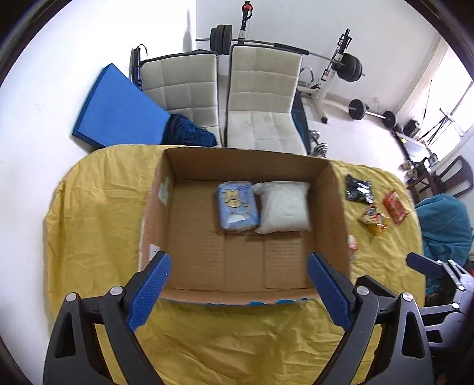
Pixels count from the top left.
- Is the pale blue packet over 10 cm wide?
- Nope.
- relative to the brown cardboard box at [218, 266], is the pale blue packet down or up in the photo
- Up.
